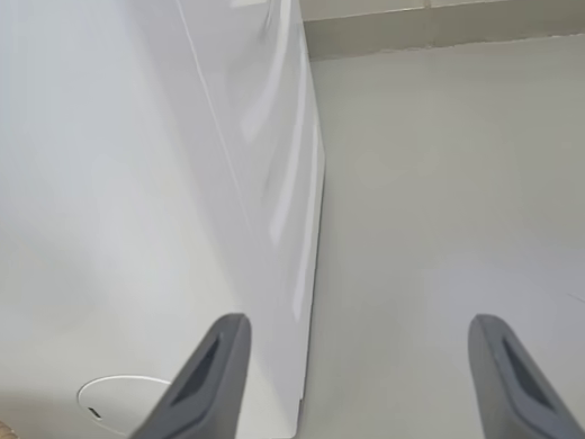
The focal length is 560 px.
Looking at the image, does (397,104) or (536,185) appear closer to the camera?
(536,185)

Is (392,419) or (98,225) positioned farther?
(392,419)

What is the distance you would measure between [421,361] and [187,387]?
1.517ft

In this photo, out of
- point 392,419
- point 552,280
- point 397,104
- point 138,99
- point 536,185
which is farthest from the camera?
point 397,104

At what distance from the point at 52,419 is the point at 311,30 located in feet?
2.328

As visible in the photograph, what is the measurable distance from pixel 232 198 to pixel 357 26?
0.691 metres

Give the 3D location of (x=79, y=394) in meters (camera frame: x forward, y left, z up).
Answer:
(0.441, 0.166, -0.138)

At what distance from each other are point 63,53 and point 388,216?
0.483 meters

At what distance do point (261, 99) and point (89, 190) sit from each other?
16.3cm

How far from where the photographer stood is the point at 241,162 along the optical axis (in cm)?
35.3

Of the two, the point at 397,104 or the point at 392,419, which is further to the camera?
the point at 397,104

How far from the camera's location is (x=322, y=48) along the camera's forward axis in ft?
3.147

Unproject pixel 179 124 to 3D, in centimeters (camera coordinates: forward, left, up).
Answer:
(26.1, 5.1, 4.4)

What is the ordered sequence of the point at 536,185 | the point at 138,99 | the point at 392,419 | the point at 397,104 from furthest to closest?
the point at 397,104
the point at 536,185
the point at 392,419
the point at 138,99

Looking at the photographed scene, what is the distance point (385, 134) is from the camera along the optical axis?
0.787 m

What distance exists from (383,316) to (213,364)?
1.611 ft

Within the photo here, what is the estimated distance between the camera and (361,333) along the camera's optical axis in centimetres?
54.8

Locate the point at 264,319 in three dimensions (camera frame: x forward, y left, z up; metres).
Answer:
(0.386, 0.018, -0.070)

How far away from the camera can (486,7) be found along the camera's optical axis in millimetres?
887

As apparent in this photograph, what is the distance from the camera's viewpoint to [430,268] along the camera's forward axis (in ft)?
1.946

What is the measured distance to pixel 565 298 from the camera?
0.528 metres

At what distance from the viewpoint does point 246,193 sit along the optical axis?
359 millimetres

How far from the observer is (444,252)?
1.987ft
